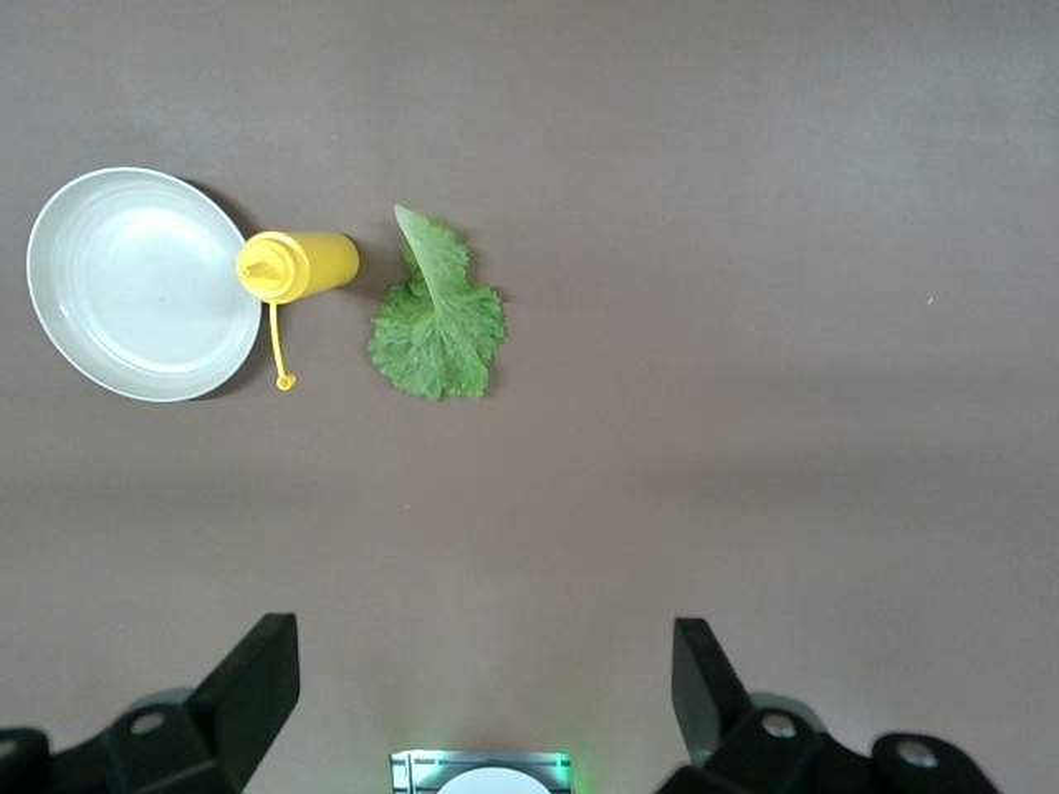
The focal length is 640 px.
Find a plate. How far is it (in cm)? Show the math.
Location: (138, 293)
Endpoints: (111, 169), (171, 401)
Size in pixels = √((171 - 111)² + (401 - 169)²) = 240 px
Real size ≈ 19.9 cm
Distance from the camera = focal length · real size / size in pixels = 640 · 19.9 / 240 = 53.1 cm
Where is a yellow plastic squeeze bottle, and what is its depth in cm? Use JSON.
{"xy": [282, 265], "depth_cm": 41.0}
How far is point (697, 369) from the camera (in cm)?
58.0
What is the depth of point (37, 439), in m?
0.605
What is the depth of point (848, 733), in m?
0.682
